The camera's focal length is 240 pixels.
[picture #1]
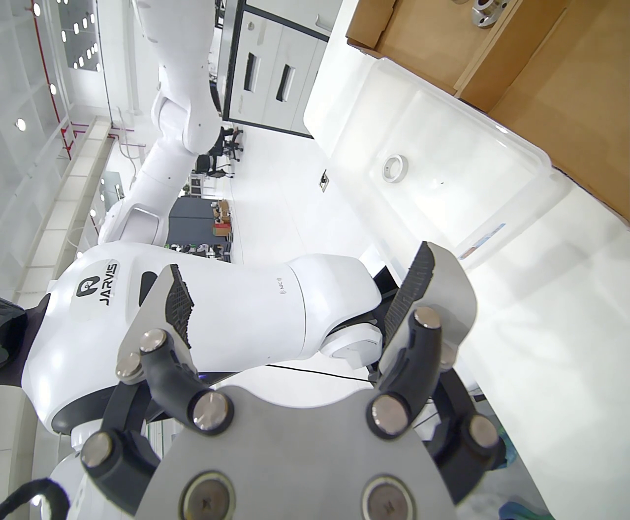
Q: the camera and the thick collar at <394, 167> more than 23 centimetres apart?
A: yes
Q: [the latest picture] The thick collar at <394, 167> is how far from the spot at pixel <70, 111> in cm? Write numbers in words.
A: seven hundred four centimetres
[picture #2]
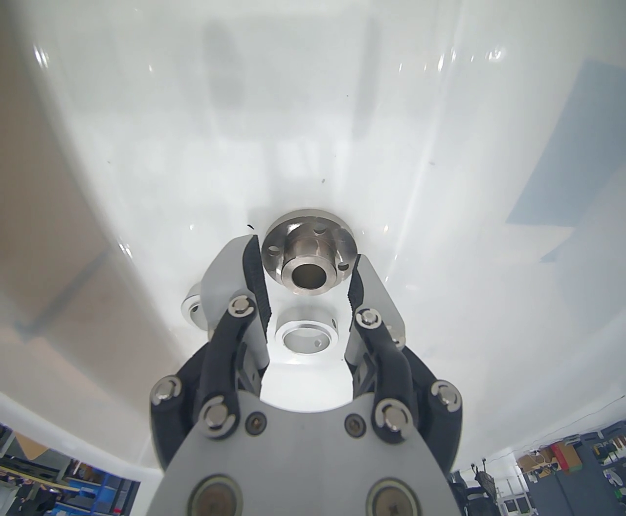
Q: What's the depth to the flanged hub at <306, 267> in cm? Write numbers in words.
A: thirteen centimetres
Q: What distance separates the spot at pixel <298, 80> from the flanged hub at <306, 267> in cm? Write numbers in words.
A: eight centimetres
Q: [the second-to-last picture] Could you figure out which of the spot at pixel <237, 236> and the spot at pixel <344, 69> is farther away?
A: the spot at pixel <237, 236>
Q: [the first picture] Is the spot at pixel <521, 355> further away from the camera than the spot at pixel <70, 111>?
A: no
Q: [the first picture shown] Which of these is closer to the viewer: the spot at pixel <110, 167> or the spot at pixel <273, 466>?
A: the spot at pixel <273, 466>
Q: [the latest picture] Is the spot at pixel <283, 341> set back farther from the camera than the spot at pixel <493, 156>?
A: yes
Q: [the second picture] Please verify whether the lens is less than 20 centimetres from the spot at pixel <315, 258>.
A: yes
